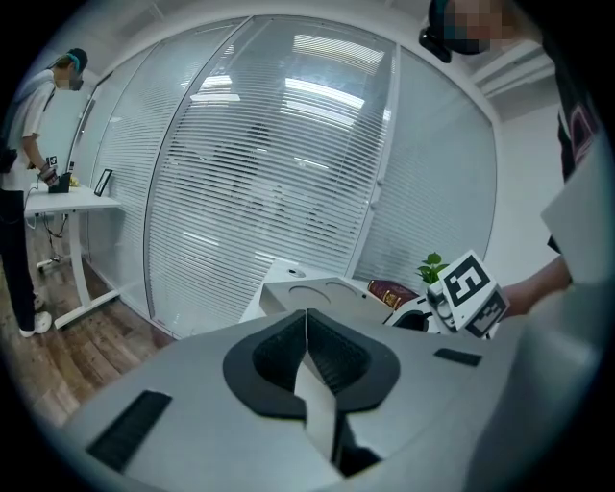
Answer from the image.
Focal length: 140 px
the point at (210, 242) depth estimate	0.560 meters
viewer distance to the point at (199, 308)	0.605 meters
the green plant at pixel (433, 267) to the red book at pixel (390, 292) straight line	0.262 meters
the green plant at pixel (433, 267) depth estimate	0.485 meters
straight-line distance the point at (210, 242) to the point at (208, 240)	0.016 meters
